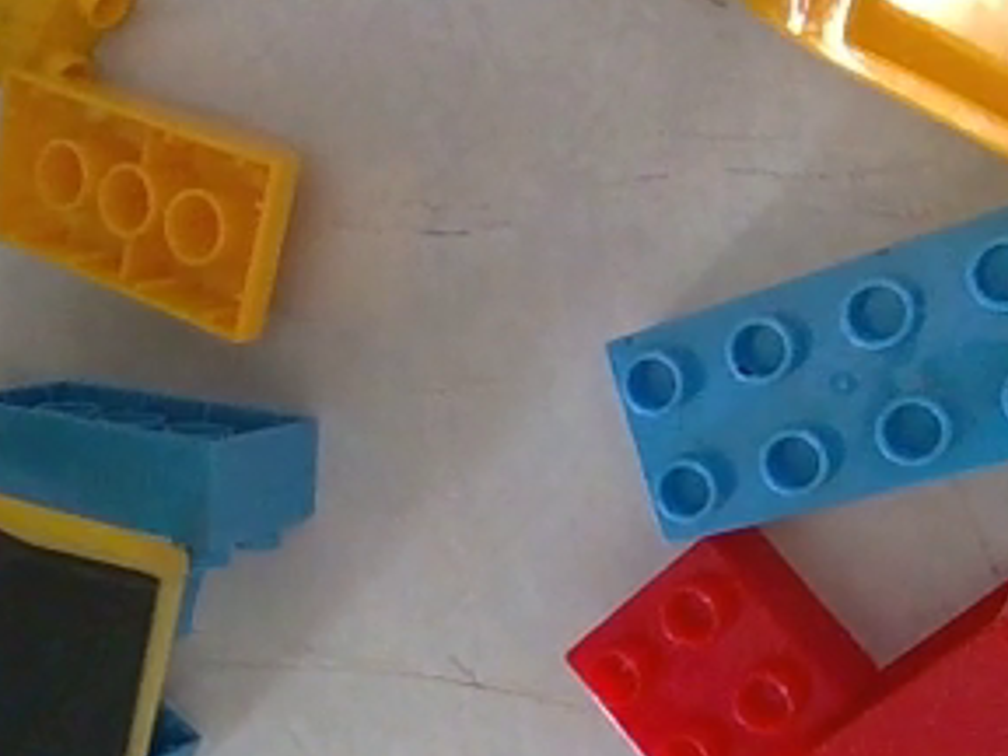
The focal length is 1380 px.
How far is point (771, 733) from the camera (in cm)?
19.5
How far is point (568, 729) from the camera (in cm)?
24.1
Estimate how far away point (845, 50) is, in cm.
15.9
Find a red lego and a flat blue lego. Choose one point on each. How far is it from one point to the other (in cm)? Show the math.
Red lego: pixel (729, 673), depth ≈ 20.2 cm
Flat blue lego: pixel (869, 362), depth ≈ 18.5 cm
Gap across the image ≈ 4.6 cm
Depth gap = 20.2 − 18.5 = 1.7 cm
Straight-line distance = √(gap across the image² + depth gap²) = √(4.6² + 1.7²) = 4.9 cm
